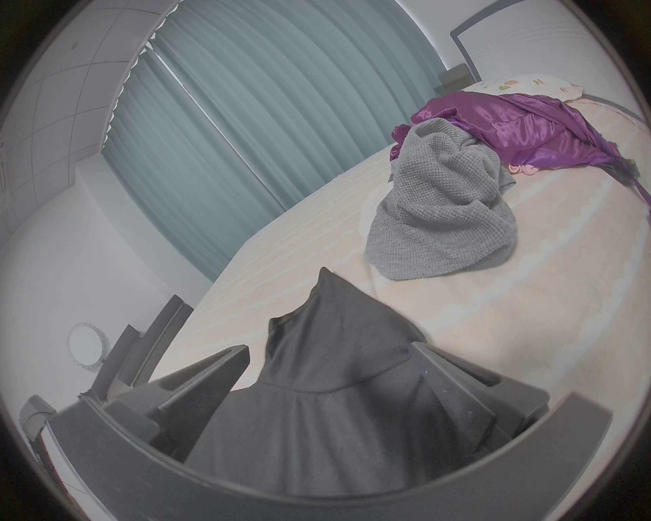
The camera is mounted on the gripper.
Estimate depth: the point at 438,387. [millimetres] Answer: about 61mm
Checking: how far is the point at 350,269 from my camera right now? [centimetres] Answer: about 24cm
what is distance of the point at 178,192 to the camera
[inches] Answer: about 60in
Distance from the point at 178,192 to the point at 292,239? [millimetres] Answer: about 1942mm
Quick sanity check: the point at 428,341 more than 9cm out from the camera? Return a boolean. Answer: true
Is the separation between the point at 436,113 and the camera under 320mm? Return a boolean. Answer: true
